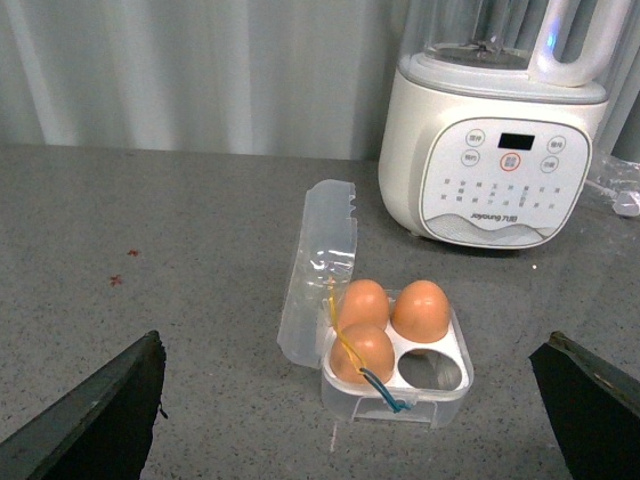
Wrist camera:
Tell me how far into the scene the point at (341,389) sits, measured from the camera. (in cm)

27.9 cm.

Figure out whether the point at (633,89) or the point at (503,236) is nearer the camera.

The point at (503,236) is the nearer one.

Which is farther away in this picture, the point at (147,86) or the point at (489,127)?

The point at (147,86) is farther.

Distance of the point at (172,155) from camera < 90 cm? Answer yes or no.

yes

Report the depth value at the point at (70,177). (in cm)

Roughly 60.9 cm from the viewpoint.

